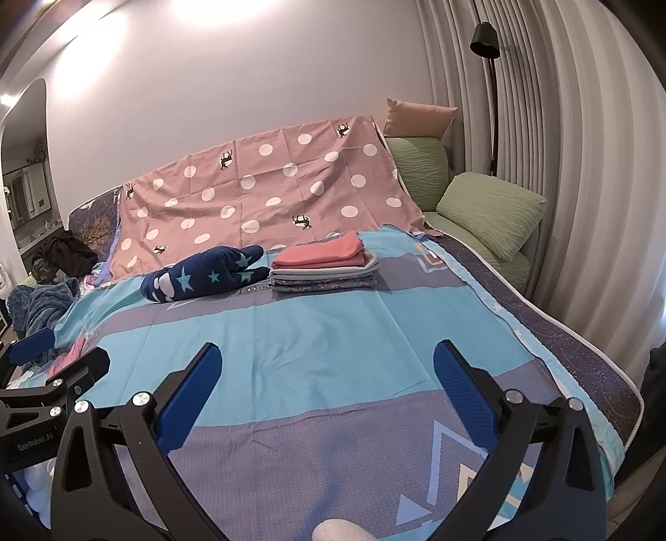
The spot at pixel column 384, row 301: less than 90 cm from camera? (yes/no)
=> yes
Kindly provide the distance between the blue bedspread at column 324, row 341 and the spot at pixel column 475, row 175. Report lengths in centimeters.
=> 108.6 cm
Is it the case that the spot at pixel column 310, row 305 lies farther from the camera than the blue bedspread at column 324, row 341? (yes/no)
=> yes
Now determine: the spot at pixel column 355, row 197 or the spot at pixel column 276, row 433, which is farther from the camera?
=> the spot at pixel column 355, row 197
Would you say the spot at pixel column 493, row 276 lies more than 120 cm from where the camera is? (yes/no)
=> no
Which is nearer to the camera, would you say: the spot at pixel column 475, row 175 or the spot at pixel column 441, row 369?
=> the spot at pixel column 441, row 369
